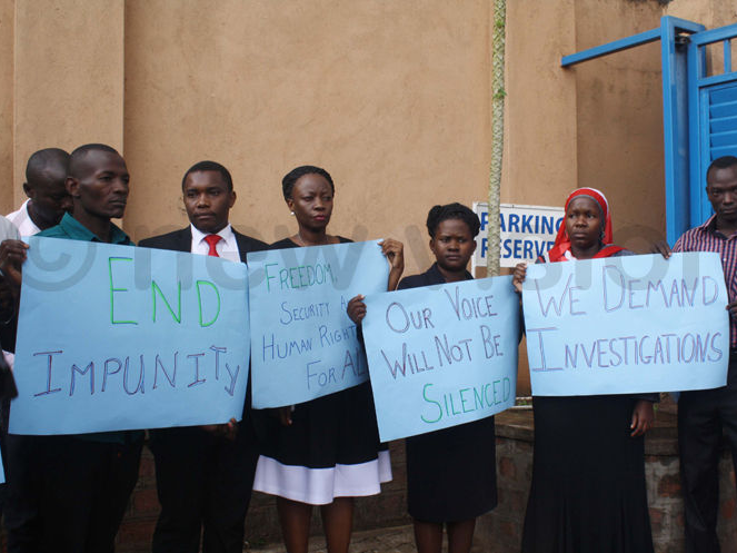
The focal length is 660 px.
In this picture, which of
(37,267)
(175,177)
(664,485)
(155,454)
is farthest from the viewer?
(175,177)

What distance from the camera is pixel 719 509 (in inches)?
132

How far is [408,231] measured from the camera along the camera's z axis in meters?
4.97

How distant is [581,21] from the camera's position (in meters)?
5.89

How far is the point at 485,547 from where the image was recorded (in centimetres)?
376

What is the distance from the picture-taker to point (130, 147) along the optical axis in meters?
4.10

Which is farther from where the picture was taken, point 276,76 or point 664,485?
point 276,76

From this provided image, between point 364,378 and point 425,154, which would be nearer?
point 364,378

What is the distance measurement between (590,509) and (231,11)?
367cm

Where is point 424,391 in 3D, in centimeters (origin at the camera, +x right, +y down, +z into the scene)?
(24, 49, 285)

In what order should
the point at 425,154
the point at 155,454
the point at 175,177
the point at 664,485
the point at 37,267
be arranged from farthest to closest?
the point at 425,154 → the point at 175,177 → the point at 664,485 → the point at 155,454 → the point at 37,267

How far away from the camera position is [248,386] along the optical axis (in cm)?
290

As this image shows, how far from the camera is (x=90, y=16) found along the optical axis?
383 cm

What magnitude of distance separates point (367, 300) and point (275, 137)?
6.83 ft

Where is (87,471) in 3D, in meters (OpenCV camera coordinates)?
(-1.03, 0.71, 2.43)

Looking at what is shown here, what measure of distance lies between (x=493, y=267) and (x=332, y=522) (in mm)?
2030

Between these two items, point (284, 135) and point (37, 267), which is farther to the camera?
point (284, 135)

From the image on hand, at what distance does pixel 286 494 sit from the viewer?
282cm

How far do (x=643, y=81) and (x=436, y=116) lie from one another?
2.55 m

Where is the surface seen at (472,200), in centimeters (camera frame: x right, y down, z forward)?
(83, -60, 525)

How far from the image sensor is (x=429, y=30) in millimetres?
5057

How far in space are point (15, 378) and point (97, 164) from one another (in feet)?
2.78

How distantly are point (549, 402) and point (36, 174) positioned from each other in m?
2.51
